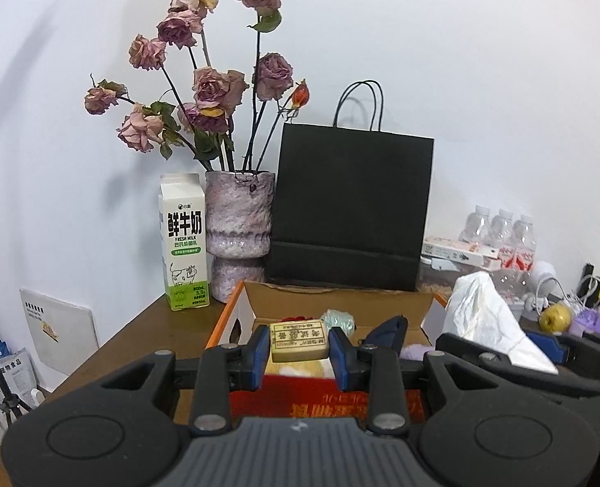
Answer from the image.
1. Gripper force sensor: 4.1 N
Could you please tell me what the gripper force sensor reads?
4.1 N
2. i need the depth for the red cardboard box at pixel (322, 399)
Round it. Reply in plain English.
Somewhere near 10 inches.
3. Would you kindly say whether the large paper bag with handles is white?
No, the large paper bag is black.
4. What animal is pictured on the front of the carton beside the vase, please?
A cow
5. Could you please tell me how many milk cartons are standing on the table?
One
6. At what distance from the camera does the spot at pixel (299, 340) appear? Round it. Reply in plain English.
I'd say 6 inches.
